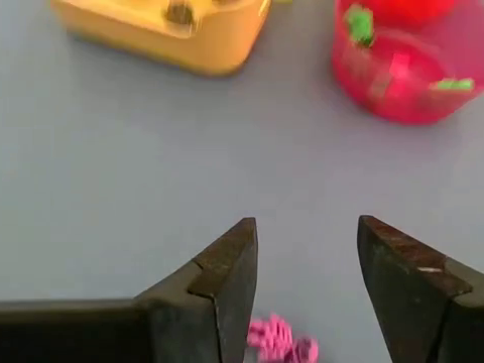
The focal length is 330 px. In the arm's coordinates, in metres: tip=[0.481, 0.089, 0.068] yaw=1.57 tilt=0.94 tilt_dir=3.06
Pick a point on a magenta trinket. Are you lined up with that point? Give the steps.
Magenta trinket: at (278, 338)
Going straight down, the gripper lands at: (279, 290)
Gap right in the picture: about -0.002 m
Gap up in the picture: about -0.023 m
Picture right, in the arm's axes = (cos(yaw), sin(yaw)) = (cos(1.57), sin(1.57)) = (0.001, 1.000)
Picture up, in the arm's axes = (-sin(yaw), cos(yaw)) = (-1.000, 0.001)
Move = gap right * picture right + gap up * picture up = -0.002 * (0.001, 1.000) + (-0.023) * (-1.000, 0.001) = (0.023, -0.002) m
Goal = tip + move = (0.481, 0.089) + (0.023, -0.002) = (0.504, 0.087) m
Distance to move = sqrt(0.023^2 + (-0.002)^2) = 0.023 m
Lined up (within 0.02 m)? 0.023 >= 0.02, so no
